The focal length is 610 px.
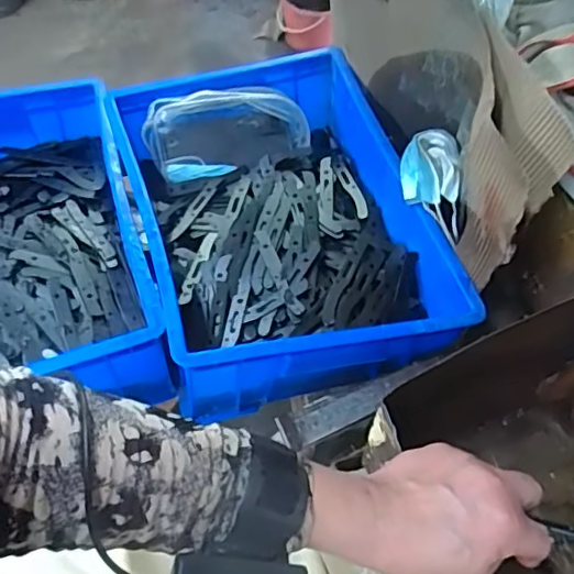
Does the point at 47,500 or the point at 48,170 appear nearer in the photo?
the point at 47,500

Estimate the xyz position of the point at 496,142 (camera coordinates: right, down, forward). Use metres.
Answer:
(0.168, -0.116, 0.490)

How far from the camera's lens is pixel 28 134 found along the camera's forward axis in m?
0.792

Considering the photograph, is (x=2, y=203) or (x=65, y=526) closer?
(x=65, y=526)

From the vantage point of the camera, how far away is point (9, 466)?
0.277m

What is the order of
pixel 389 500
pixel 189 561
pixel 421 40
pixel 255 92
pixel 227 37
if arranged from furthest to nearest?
1. pixel 227 37
2. pixel 255 92
3. pixel 421 40
4. pixel 389 500
5. pixel 189 561

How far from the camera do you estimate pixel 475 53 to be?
21.80 inches

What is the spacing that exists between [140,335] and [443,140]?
1.204ft

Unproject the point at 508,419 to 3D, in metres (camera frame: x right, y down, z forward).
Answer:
(0.234, 0.140, 0.646)

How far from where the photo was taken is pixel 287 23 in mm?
2017

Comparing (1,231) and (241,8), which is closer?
(1,231)

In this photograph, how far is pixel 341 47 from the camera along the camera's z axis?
2.552ft

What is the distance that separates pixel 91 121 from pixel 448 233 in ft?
1.608

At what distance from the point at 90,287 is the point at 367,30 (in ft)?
1.405

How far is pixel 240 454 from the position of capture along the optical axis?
1.100 feet

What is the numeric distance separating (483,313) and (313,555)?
275mm

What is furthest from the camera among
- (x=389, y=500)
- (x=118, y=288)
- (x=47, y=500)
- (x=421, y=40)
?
(x=118, y=288)

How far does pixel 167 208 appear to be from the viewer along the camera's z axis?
0.759 metres

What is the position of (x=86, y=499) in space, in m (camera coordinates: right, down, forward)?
(-0.096, 0.102, 0.292)

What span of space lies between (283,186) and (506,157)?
1.105 ft

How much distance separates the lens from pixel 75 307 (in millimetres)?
658

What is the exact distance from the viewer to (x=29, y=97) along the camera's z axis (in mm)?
758

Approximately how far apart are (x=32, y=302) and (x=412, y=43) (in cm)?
48.3
